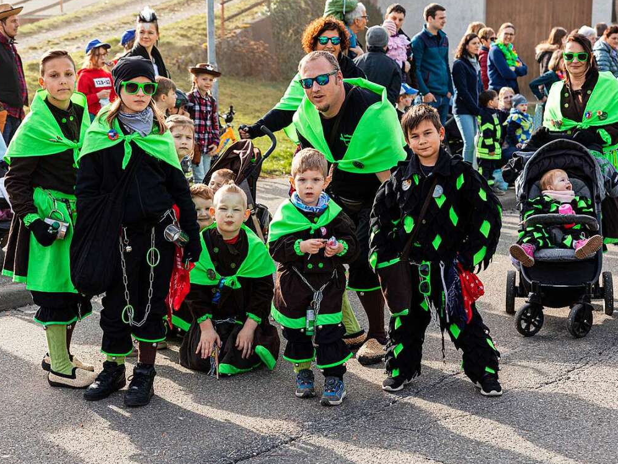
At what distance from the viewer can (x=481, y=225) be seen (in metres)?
5.06

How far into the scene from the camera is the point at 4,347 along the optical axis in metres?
6.25

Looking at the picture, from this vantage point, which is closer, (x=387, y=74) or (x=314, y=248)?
(x=314, y=248)

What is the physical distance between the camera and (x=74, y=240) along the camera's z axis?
16.6 ft

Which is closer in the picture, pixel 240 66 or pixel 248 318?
pixel 248 318

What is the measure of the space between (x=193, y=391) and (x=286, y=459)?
1.18 meters

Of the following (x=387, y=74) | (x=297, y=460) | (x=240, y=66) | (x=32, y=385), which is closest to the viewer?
(x=297, y=460)

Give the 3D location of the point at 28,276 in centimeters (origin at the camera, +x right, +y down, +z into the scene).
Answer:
(-168, 27, 537)

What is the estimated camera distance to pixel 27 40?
76.2 feet

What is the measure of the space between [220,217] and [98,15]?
73.2 ft

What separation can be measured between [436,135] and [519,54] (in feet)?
64.7

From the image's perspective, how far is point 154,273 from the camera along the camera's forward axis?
17.1 ft

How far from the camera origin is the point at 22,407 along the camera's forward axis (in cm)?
512

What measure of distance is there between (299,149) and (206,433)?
89.5 inches

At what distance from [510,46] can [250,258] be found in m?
9.12

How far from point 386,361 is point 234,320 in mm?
1124

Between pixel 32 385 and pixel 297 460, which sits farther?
pixel 32 385

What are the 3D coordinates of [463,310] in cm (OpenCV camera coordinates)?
(89, 45, 514)

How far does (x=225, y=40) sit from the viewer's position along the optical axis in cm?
2127

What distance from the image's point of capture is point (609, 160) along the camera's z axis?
7179mm

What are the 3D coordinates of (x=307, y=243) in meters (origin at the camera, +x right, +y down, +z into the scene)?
(-0.01, 0.07, 5.11)

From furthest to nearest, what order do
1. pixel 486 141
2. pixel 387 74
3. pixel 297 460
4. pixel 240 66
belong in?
pixel 240 66 → pixel 486 141 → pixel 387 74 → pixel 297 460

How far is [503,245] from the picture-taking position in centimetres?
920
